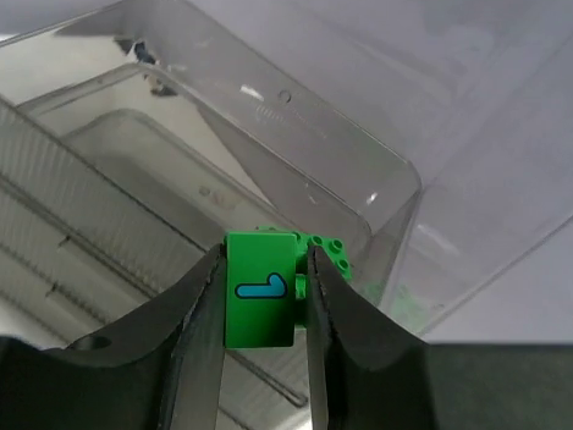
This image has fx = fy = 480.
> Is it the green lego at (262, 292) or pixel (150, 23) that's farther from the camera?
That's pixel (150, 23).
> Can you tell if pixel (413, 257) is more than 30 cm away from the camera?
yep
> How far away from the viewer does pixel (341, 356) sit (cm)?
Roughly 7.2 cm from the viewpoint.
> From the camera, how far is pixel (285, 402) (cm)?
I'd say 25.6 cm.
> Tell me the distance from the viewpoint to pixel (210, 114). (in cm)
Roughly 39.6 cm.
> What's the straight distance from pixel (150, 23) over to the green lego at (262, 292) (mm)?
Looks like 295 mm.
